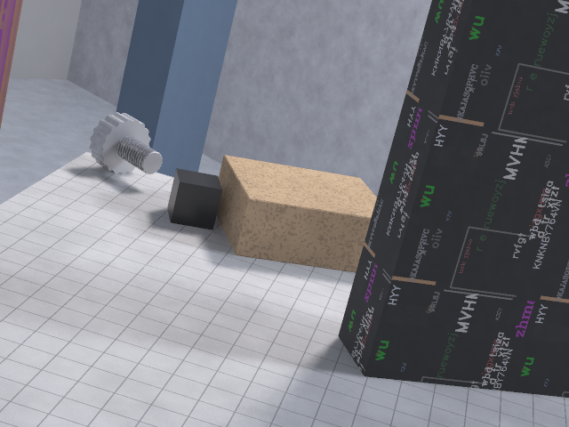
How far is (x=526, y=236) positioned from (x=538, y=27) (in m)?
0.13

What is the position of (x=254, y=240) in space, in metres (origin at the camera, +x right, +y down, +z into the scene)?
(-0.022, 0.020, 0.879)

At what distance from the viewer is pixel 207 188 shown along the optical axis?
909 mm

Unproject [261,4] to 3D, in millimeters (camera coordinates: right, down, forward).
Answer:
(-76, -703, 4031)

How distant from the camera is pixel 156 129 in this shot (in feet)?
6.76

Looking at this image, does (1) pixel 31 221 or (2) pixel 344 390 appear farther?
(1) pixel 31 221

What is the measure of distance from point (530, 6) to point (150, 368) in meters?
0.29

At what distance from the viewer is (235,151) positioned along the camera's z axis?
4.16m

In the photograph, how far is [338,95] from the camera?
3817 millimetres

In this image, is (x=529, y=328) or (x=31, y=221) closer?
(x=529, y=328)

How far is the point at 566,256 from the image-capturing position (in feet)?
2.43

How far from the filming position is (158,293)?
78.0 cm

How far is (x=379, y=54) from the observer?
3.69 metres

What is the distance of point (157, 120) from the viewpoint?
6.740 feet

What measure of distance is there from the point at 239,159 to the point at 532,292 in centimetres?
30.0

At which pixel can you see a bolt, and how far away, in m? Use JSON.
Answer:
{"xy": [124, 145], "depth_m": 0.979}

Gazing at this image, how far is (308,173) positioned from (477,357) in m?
0.27

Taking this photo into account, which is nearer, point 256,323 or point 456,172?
point 456,172
